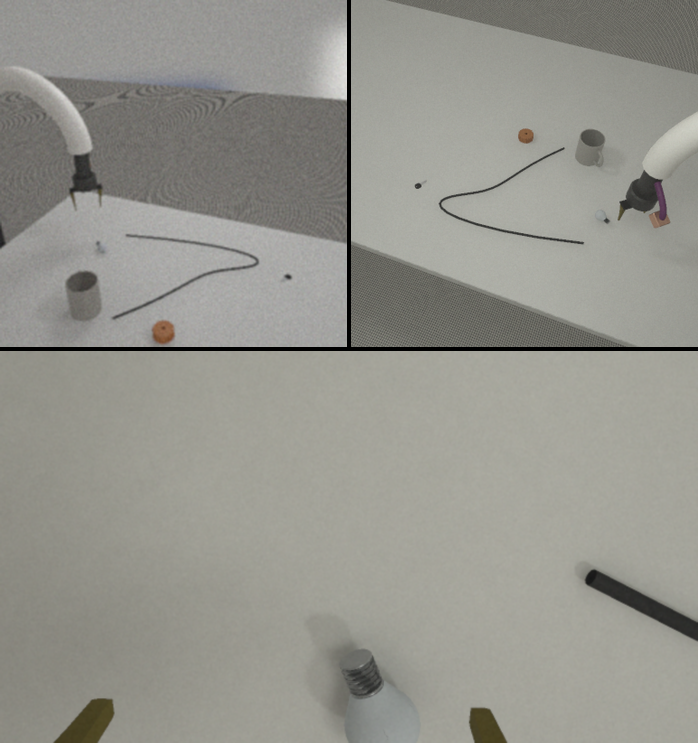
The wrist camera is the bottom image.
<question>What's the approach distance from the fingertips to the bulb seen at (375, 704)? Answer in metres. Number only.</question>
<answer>0.090</answer>
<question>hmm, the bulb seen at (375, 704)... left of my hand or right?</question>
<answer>right</answer>
